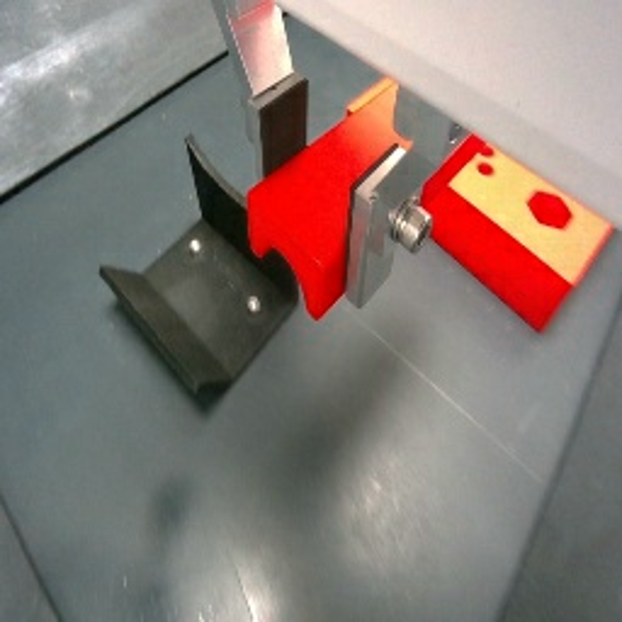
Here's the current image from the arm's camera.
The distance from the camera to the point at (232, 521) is 24.8 centimetres.
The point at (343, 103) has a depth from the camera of 46.0 centimetres.
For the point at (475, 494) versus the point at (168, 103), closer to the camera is the point at (475, 494).
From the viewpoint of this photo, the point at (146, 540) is 24.3 centimetres away.
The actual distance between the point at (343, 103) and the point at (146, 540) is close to 40.1 centimetres.
